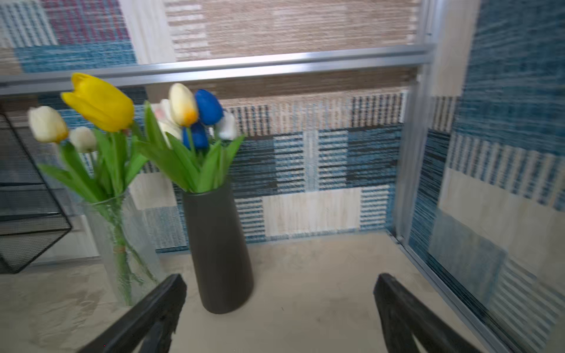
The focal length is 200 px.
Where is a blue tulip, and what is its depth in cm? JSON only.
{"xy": [210, 112], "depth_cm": 25.9}
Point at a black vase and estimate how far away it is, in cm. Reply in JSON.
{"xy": [216, 239], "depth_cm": 29.8}
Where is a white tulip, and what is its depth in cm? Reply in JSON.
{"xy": [48, 125], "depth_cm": 26.2}
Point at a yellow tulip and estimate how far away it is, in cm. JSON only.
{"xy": [103, 104], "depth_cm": 28.0}
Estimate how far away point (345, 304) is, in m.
0.34
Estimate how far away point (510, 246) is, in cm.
29.0
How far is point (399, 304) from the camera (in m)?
0.08
